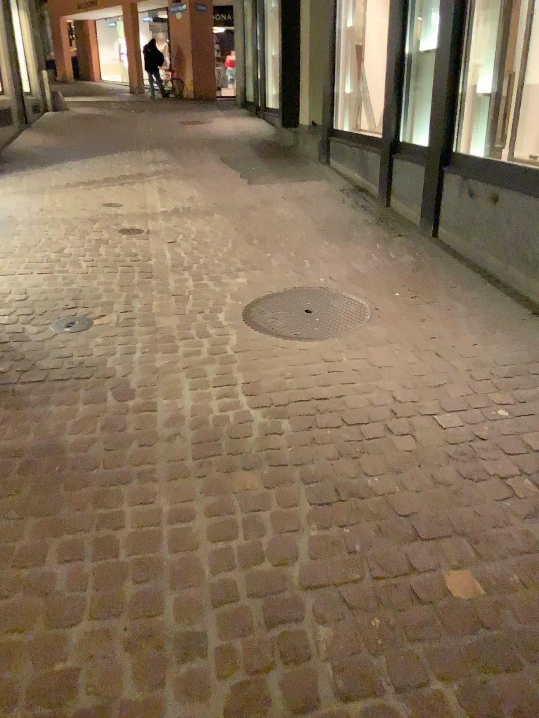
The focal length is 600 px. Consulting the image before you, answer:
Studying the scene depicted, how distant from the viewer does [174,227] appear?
475 centimetres

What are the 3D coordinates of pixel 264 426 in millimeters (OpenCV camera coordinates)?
(-17, 289, 2291)

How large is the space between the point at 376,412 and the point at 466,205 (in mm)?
2192

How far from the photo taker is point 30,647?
1.45m

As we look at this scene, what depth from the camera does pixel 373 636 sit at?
4.78 ft

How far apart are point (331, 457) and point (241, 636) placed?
77 centimetres

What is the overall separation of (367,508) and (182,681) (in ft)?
2.48

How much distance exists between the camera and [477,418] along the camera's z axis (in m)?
2.30

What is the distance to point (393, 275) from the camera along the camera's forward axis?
12.3ft

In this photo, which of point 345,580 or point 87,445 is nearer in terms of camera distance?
point 345,580

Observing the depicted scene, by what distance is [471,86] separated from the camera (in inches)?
157

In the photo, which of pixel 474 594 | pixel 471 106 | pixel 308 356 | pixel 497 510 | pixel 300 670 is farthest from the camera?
pixel 471 106

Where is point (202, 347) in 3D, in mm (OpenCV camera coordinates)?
(-324, -16, 2914)

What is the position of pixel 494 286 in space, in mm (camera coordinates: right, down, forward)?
(1341, -387, 3539)

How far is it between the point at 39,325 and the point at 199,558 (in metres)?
1.88

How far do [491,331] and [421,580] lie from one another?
1.73 meters

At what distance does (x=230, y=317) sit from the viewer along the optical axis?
3236 mm

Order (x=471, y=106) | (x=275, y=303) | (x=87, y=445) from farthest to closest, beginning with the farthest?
1. (x=471, y=106)
2. (x=275, y=303)
3. (x=87, y=445)

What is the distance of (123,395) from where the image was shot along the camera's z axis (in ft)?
8.23

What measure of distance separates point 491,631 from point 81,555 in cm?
111

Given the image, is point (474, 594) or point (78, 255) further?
point (78, 255)

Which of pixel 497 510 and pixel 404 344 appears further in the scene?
pixel 404 344

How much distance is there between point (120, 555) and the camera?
171cm
